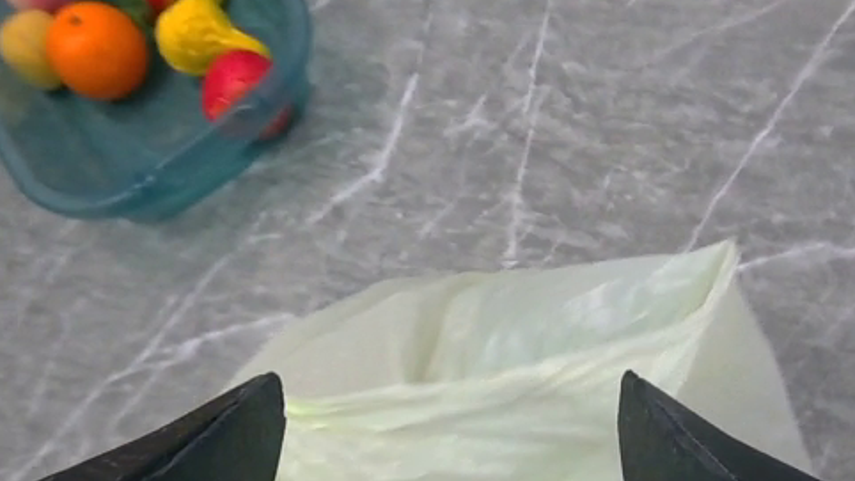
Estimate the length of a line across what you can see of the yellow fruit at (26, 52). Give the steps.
Actual span ≈ 5.9 cm
Edges: (21, 12), (31, 84)
Span in pixels = sqrt((31 - 21)^2 + (84 - 12)^2) = 73 px
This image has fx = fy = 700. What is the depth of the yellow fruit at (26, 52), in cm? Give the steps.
Distance from the camera = focal length * actual span / span in pixels = 700 * 5.9 / 73 = 56.6 cm
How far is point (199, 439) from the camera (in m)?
0.106
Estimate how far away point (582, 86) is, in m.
0.542
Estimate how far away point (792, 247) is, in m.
0.471
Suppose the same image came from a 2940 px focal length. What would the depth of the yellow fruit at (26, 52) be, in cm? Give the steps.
Distance from the camera = focal length * actual span / span in pixels = 2940 * 5.9 / 73 = 237.6 cm
